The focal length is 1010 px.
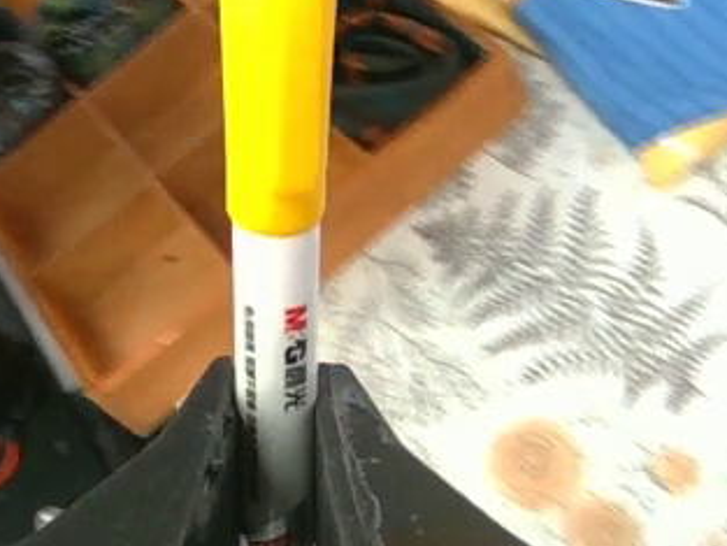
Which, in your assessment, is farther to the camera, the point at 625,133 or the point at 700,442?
the point at 625,133

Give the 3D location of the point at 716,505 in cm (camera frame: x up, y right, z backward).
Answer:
(-9.2, 13.9, -41.1)

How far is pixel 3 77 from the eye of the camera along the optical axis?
570 mm

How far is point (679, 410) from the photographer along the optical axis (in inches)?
17.04

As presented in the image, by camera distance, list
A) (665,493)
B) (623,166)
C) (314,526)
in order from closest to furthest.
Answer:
(314,526) → (665,493) → (623,166)

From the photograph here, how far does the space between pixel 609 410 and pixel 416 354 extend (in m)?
0.091

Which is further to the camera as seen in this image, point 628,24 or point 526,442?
point 628,24

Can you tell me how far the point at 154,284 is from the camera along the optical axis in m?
0.537

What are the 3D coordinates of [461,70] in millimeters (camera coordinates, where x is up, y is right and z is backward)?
(98, 46, -490)

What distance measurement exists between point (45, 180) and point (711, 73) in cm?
35.3

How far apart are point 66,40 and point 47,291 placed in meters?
0.150

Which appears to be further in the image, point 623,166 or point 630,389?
point 623,166

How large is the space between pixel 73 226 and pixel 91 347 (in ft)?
0.245

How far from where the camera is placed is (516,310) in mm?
476

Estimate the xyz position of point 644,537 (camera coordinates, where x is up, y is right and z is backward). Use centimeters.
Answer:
(-10.6, 11.1, -41.2)

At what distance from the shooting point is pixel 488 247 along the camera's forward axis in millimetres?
496

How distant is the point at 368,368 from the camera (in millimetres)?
482

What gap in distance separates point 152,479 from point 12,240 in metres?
0.485

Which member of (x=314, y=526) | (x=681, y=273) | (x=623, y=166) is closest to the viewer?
(x=314, y=526)

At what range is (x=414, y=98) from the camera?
48.3 cm

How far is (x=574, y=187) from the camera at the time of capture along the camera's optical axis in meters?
0.500

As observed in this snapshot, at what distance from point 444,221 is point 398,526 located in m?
0.428

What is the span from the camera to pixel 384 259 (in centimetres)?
51.0
